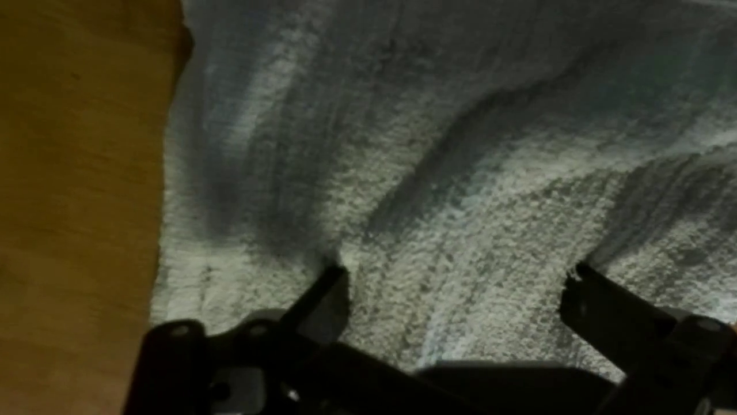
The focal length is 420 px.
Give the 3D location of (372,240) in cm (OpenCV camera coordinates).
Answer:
(0.1, 1.0, 13.8)

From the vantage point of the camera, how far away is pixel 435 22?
11.3 centimetres

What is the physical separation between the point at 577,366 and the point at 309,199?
115mm

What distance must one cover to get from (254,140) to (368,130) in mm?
34

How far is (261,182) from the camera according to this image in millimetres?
133

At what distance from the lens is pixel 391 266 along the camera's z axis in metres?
0.140

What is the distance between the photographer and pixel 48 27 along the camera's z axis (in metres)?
0.113

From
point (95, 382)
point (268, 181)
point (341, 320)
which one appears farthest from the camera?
point (95, 382)

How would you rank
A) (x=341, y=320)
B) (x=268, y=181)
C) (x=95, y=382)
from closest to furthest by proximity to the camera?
(x=341, y=320) → (x=268, y=181) → (x=95, y=382)

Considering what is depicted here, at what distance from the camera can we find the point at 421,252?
137 millimetres

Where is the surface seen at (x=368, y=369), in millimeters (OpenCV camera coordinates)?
(0, 33, 87)

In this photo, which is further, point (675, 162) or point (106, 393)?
point (106, 393)

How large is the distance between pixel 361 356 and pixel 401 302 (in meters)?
0.056

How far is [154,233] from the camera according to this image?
142 mm

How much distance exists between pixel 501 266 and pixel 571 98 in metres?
0.057

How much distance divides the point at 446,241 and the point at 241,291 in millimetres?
74

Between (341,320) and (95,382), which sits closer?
(341,320)

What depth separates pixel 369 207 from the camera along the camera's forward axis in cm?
13.6

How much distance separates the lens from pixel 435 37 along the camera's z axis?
0.115 m

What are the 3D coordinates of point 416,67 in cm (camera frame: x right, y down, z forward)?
(1.3, -4.0, 11.8)

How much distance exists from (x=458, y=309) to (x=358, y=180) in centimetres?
5.8

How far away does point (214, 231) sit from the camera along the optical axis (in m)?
0.140

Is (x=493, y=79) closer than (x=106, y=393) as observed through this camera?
Yes
